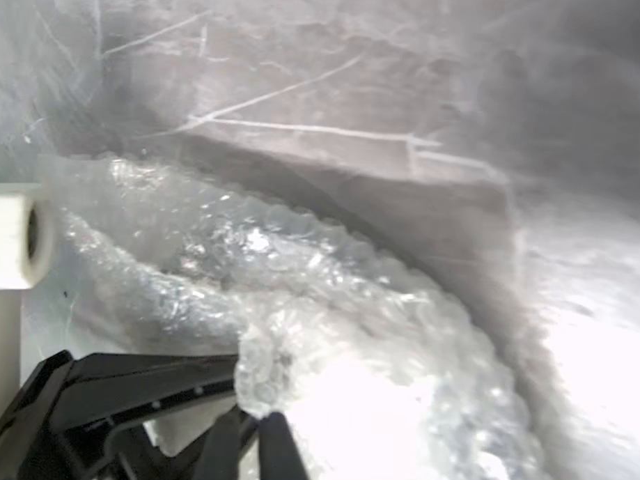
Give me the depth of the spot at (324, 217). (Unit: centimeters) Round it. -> Close to 16cm.
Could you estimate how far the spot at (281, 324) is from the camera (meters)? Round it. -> Roughly 0.17m.
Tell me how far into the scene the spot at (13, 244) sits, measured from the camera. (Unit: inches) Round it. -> Maybe 5in.
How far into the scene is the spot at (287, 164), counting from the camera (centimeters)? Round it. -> It's about 16cm away.
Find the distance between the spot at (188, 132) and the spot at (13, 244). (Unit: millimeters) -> Around 77mm.
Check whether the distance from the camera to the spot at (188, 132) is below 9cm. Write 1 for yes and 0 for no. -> 0
